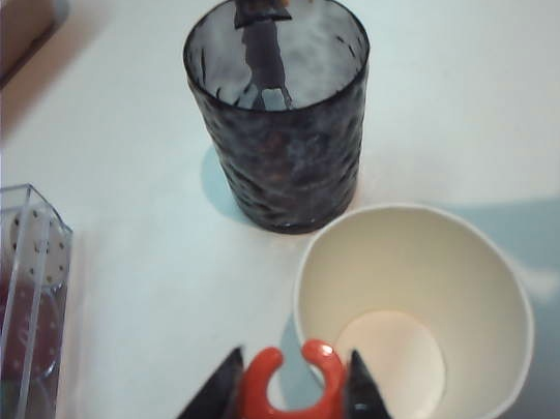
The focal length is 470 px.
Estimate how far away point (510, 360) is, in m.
0.149
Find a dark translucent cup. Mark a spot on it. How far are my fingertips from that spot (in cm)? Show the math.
Where the fingertips would meet: pixel (294, 370), depth ≈ 9.5 cm
Dark translucent cup: pixel (276, 57), depth ≈ 24.7 cm
Forward = object depth - fingertip depth = 24.7 - 9.5 = 15.2 cm
Right of the fingertips ≈ -2.4 cm
Down from the fingertips ≈ -10.4 cm
Total distance = √(forward² + right² + down²) = √(15.2² + (-2.4)² + (-10.4)²) = 18.6 cm
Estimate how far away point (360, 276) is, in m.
0.189
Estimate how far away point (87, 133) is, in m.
0.293
